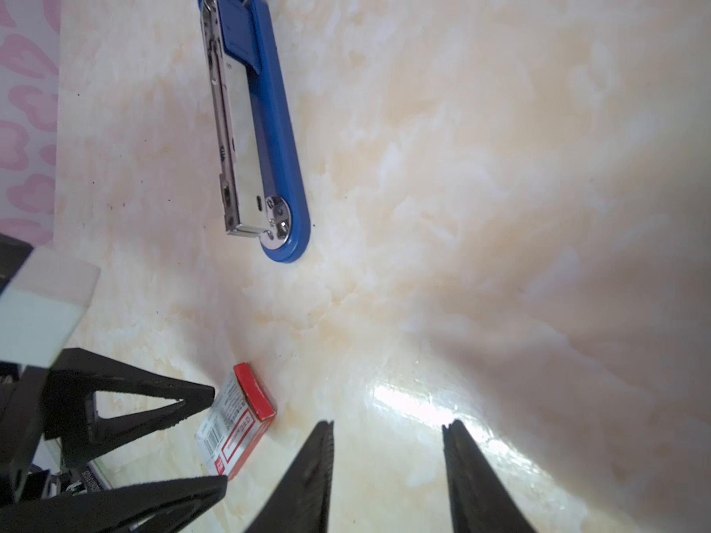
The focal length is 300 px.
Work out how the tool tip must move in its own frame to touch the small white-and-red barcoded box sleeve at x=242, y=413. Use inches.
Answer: The gripper should go 3.4 inches to the left, 2.7 inches down and 2.5 inches forward.
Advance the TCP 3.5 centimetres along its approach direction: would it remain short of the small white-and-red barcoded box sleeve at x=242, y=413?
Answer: yep
